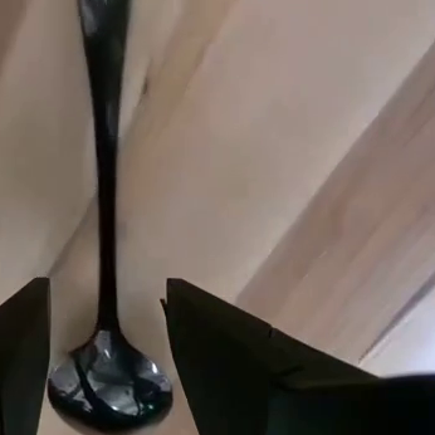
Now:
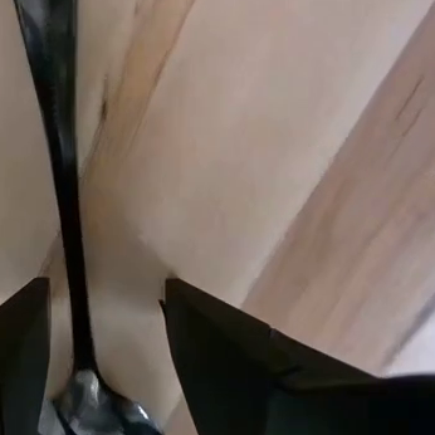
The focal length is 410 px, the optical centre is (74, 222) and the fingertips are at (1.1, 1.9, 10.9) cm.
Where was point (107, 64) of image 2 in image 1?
[153, 45]
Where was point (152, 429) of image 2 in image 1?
[158, 386]
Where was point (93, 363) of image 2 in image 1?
[114, 319]
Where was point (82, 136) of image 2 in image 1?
[124, 112]
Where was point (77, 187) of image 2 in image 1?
[115, 158]
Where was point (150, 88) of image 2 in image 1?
[189, 72]
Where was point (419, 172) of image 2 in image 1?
[424, 171]
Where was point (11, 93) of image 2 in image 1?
[62, 67]
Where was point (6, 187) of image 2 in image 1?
[48, 156]
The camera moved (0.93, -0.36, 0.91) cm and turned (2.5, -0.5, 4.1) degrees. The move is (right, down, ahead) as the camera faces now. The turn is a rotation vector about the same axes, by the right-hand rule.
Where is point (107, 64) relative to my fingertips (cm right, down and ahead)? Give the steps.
Match in image 1: (153, 45)
Lens distortion: small
With the camera's turn undone = (153, 45) rotated by (-2.5, 0.5, -4.1) degrees = (143, 60)
Shift in x = 143 − 107 = 36 px
Pixels from centre = 143 − 74 = 69 px
Depth = (focal length × move right − pixels from centre × move ahead) / shift = (410 × 0.93 − 69 × 0.91) / 36 = (381.3 − 62.79) / 36 = 318.51 / 36 = 8.8 cm
Right of the camera = (x − centre x) × depth / focal length = (107 − 74) × 8.8 / 410 = 0.7 cm
Down from the camera = (y − centre y) × depth / focal length = (64 − 222) × 8.8 / 410 = -3.4 cm
From the fingertips = (right, down, depth) − fingertips = (0.7, -3.4, 8.8) − (1.1, 1.9, 10.9) = (-0.4, -5.3, -2.1) cm
Would closing now pinch that exact spot? no
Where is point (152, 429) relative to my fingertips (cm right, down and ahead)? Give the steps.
Match in image 1: (158, 386)
Lens distortion: small
With the camera's turn undone = (158, 386) rotated by (-2.5, 0.5, -4.1) degrees = (176, 401)
Shift in y = 401 − 429 = -28 px
Pixels from centre = 401 − 222 = 179 px
Depth = (focal length × move down − pixels from centre × move ahead) / shift = (410 × (-0.36) − 179 × 0.91) / (-28) = (-147.6 − 162.89) / (-28) = -310.49 / (-28) = 11.1 cm
Right of the camera = (x − centre x) × depth / focal length = (152 − 74) × 11.1 / 410 = 2.1 cm
Down from the camera = (y − centre y) × depth / focal length = (429 − 222) × 11.1 / 410 = 5.6 cm
From the fingertips = (right, down, depth) − fingertips = (2.1, 5.6, 11.1) − (1.1, 1.9, 10.9) = (1.0, 3.7, 0.2) cm
Would closing now pinch that exact spot? no
